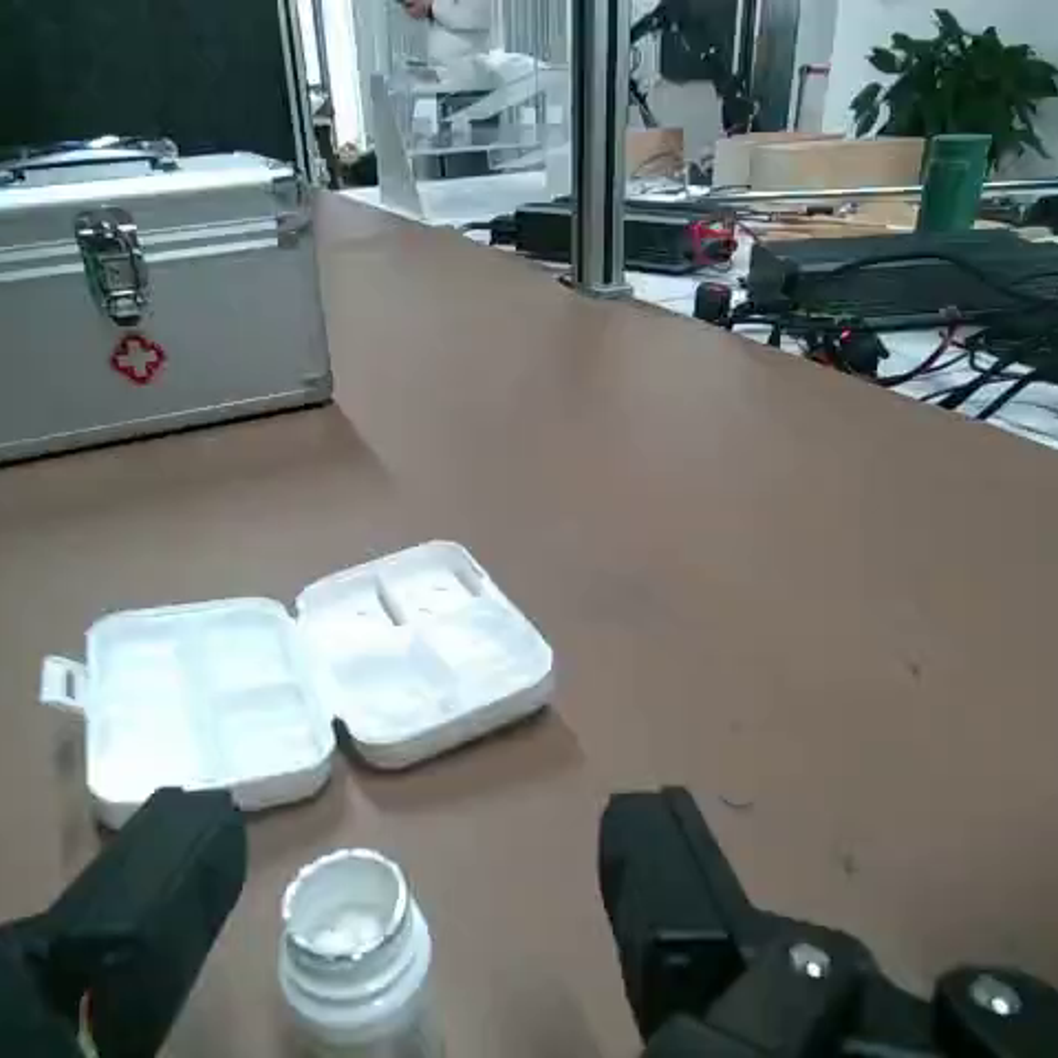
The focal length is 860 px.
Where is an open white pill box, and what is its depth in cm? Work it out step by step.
Location: (309, 671)
Edge pixels: (87, 733), (536, 632)
Apparent size = √((536 − 87)² + (733 − 632)²) = 460 px
True size ≈ 15.2 cm
Depth = focal length × true size ÷ apparent size = 860 × 15.2 ÷ 460 = 28.4 cm
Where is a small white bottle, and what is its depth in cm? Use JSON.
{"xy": [353, 940], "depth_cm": 17.9}
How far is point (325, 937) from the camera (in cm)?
17.9
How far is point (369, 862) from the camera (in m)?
0.186
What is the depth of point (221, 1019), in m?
0.210
